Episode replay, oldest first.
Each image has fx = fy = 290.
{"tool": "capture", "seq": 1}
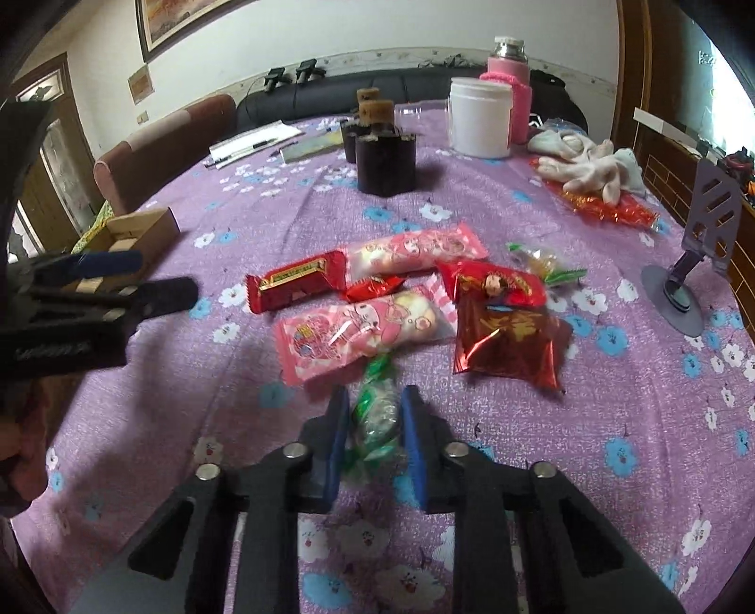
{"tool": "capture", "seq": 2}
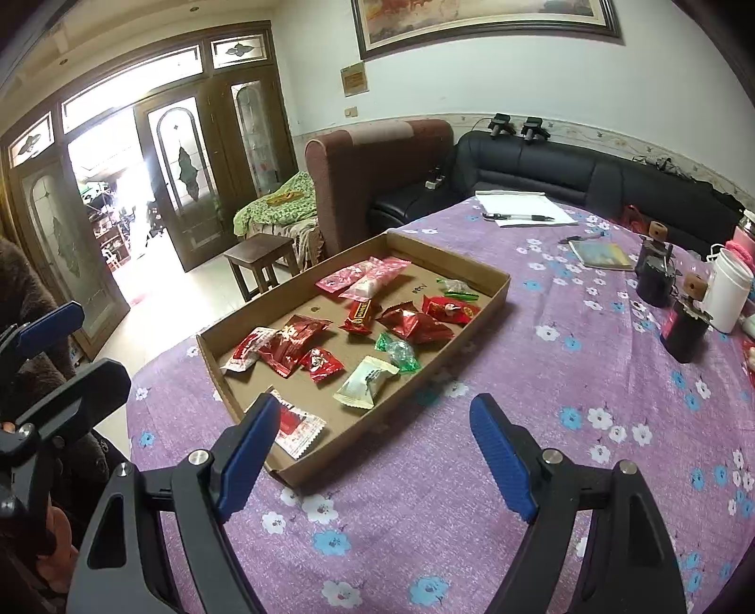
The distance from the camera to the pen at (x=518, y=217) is 50cm.
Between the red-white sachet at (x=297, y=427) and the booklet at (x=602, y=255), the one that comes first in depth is the red-white sachet.
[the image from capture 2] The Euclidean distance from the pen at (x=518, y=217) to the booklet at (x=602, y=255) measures 19cm.
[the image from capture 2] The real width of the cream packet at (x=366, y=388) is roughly 3cm.
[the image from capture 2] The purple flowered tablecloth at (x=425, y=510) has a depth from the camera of 16cm.
